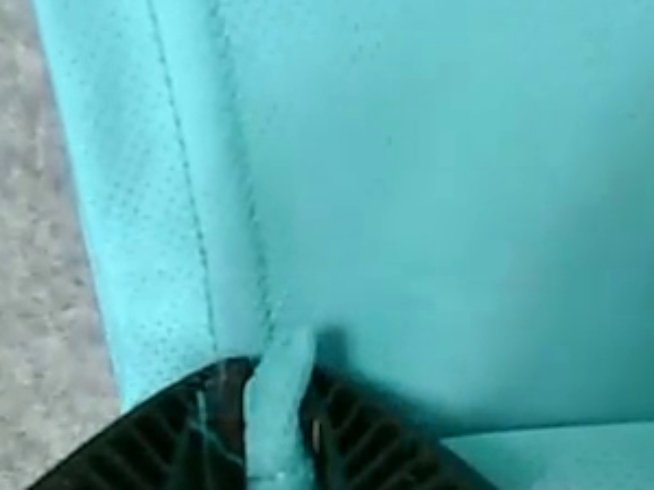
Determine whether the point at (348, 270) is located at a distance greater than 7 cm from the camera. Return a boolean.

true

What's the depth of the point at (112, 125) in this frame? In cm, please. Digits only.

11.6

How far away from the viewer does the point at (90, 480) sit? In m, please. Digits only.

0.104

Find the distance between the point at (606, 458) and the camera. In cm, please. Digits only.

13.0

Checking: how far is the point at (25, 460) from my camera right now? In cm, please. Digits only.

14.2

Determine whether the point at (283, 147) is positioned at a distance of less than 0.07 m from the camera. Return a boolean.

false

